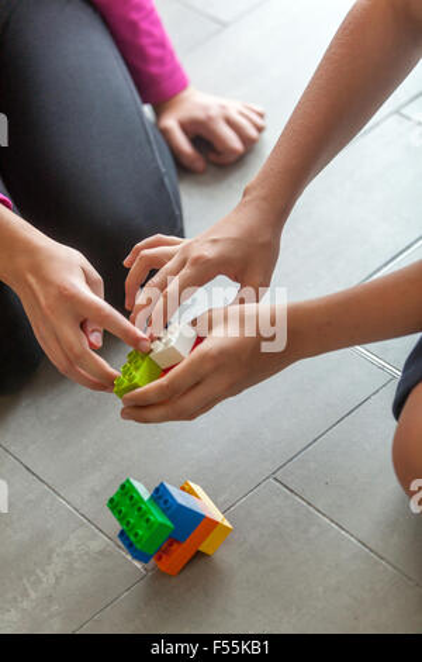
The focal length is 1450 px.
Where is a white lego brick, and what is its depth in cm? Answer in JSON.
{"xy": [173, 345], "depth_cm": 115.8}
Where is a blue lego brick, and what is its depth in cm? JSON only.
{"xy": [179, 510], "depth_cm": 120.1}
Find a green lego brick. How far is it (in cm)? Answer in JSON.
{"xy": [139, 517], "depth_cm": 119.9}
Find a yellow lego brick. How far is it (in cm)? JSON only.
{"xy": [217, 514], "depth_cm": 125.9}
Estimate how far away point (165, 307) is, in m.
1.19
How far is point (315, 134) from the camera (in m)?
1.25
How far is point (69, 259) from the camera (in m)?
1.26
